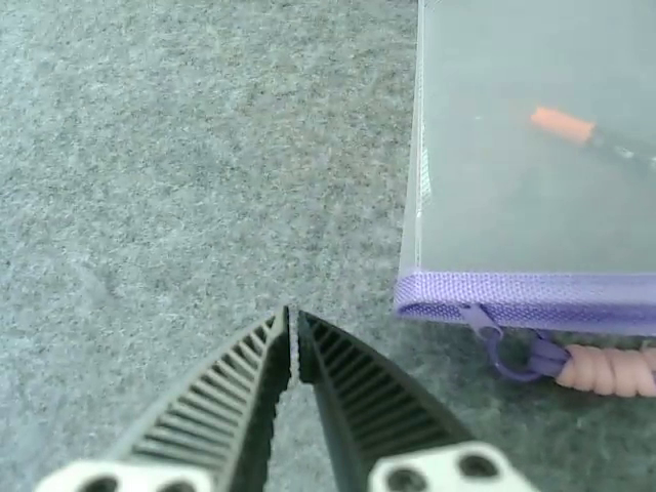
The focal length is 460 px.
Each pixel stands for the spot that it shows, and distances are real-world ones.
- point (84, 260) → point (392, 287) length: 143mm
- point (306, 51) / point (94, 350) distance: 176mm
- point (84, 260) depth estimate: 218mm
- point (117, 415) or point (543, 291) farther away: Point (117, 415)
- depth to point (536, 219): 189mm
